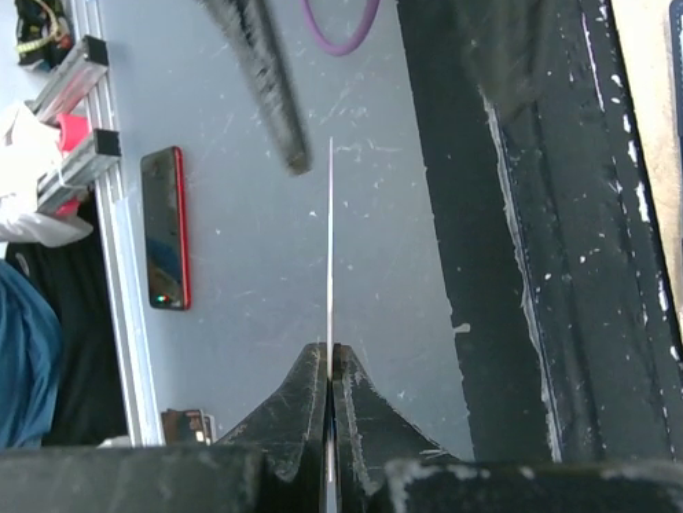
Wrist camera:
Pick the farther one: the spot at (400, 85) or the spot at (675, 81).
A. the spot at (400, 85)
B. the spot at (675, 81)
A
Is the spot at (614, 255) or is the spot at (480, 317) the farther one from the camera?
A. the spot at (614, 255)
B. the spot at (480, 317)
B
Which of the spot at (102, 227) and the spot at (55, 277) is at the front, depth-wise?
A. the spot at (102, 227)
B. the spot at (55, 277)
A
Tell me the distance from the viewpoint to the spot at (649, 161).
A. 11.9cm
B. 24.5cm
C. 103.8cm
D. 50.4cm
B
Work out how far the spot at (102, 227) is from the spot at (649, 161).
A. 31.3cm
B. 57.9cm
B
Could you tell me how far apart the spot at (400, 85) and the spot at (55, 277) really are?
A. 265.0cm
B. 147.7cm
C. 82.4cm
C
